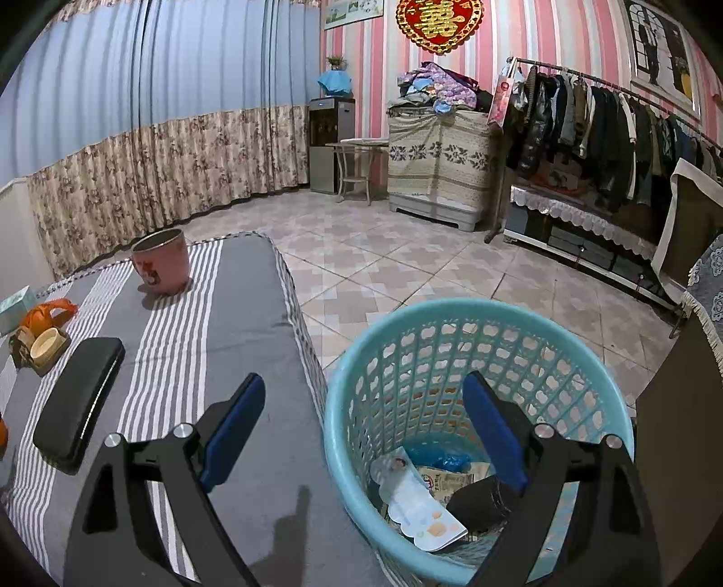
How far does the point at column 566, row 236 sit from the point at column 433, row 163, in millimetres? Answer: ~1058 mm.
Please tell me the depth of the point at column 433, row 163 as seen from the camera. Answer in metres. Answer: ~1.763 m.
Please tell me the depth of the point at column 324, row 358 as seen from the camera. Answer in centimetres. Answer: ~87.2 cm.
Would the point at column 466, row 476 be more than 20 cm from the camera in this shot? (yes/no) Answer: Yes.
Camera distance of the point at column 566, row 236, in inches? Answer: ~57.4 in.
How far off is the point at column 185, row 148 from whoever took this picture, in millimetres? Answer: ~1785 mm.
